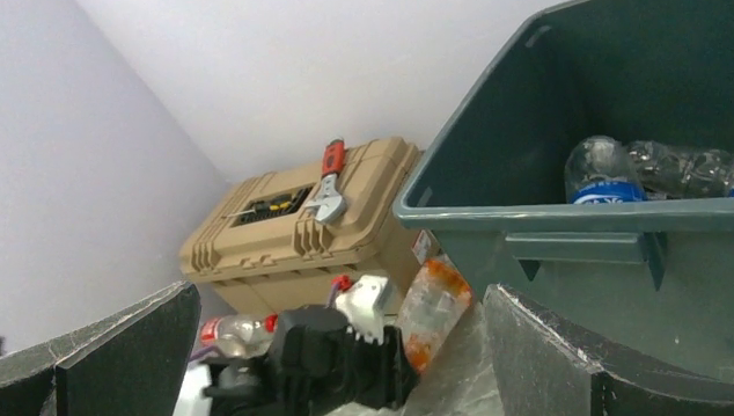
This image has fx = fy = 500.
If you stretched a string from pixel (309, 95) straight to pixel (318, 145), how long would it be? Pixel (309, 95) and pixel (318, 145) are 104 millimetres apart.
If you stretched a string from pixel (139, 126) straight to pixel (271, 374), how long would it be? Pixel (139, 126) and pixel (271, 374) are 704 millimetres apart.
If you stretched a string from pixel (255, 257) straight to pixel (731, 323), how long would it be? Pixel (255, 257) and pixel (731, 323) are 645 millimetres apart.
Tell me the distance from the viewpoint to pixel (731, 323). Along the camera's viewing axis, pixel (731, 323) is 279 millimetres out.
How far is pixel (271, 374) from me, looking through this camera? Pixel (271, 374) is at a depth of 496 millimetres.
Determine whether pixel (309, 95) is located at a distance greater than 500 millimetres from the camera. Return a boolean. True
Which sits further from the lens, pixel (139, 126) or pixel (81, 258)? When pixel (81, 258) and pixel (139, 126) are compared by camera distance, the farther is pixel (139, 126).
Can you tell me which is farther away, pixel (318, 145) or pixel (255, 257)? Of pixel (318, 145) and pixel (255, 257), the one sitting further away is pixel (318, 145).
